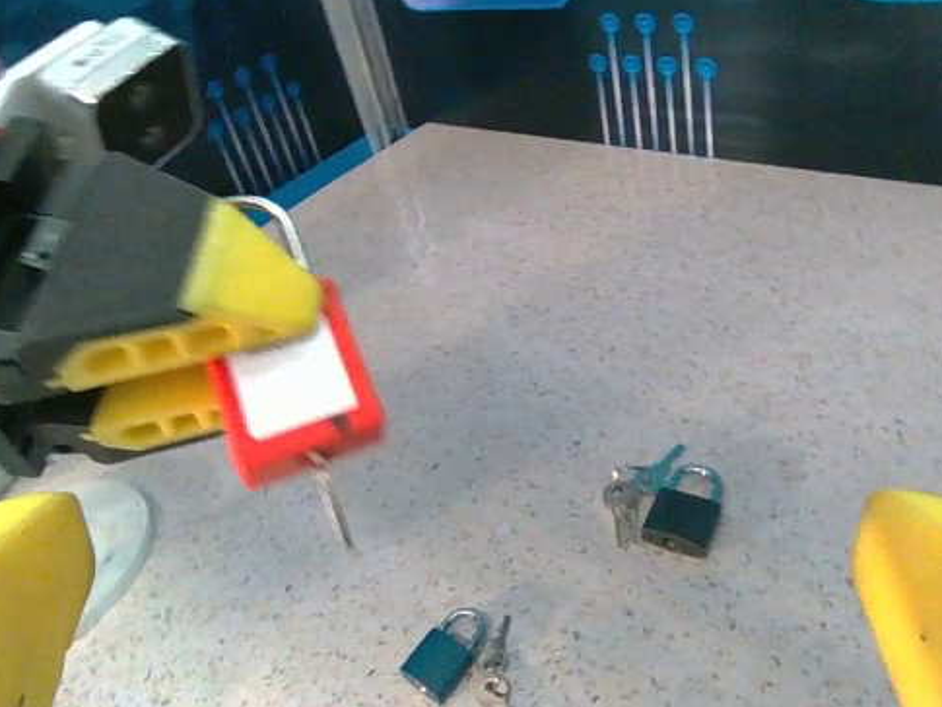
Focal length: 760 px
Q: If the red padlock @ (298, 399) stays put, which way does the key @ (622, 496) go to reach it, right or left?
A: left
Q: Can you tell me if the dark padlock @ (682, 519) is right or left of the red padlock @ (298, 399) in this shot?
A: right
Q: Would going 20 inches forward take the gripper's fingertips beyond the key? (Y/N)
A: Y
Q: The red padlock @ (298, 399) stays put; to reach it, must the key move farther from the camera or closer to it?
A: closer
Q: To head to the dark padlock @ (682, 519), should the red padlock @ (298, 399) move down or up in the image?
A: down
Q: Would the fingertips overshoot the level of the dark padlock @ (682, 519) were the gripper moved 10 inches forward along its axis? (Y/N)
A: Y
